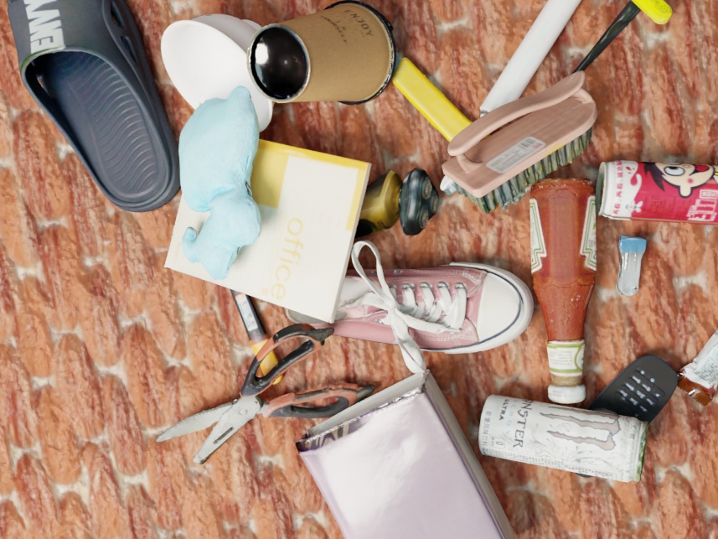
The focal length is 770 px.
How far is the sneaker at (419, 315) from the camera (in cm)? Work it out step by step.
Opposite edges: (339, 294), (524, 330)
Physical span parallel to the image plane ≈ 17.5 cm
Span in the image = sqrt((524 - 339)^2 + (330 - 294)^2) = 188 px
Depth = focal length * physical span / span in the image = 770 * 17.5 / 188 = 71.7 cm
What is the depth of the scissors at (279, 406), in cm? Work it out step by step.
Opposite edges: (156, 439), (322, 344)
Physical span parallel to the image plane ≈ 18.4 cm
Span in the image = sqrt((322 - 156)^2 + (439 - 344)^2) = 191 px
Depth = focal length * physical span / span in the image = 770 * 18.4 / 191 = 74.2 cm
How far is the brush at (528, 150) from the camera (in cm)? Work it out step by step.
Opposite edges: (446, 179), (592, 97)
Physical span parallel to the image plane ≈ 14.6 cm
Span in the image = sqrt((592 - 446)^2 + (179 - 97)^2) = 167 px
Depth = focal length * physical span / span in the image = 770 * 14.6 / 167 = 67.3 cm
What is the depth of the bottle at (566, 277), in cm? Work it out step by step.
Opposite edges: (562, 179), (562, 404)
Physical span parallel to the image plane ≈ 20.8 cm
Span in the image = 404 - 179 = 225 px
Depth = focal length * physical span / span in the image = 770 * 20.8 / 225 = 71.2 cm
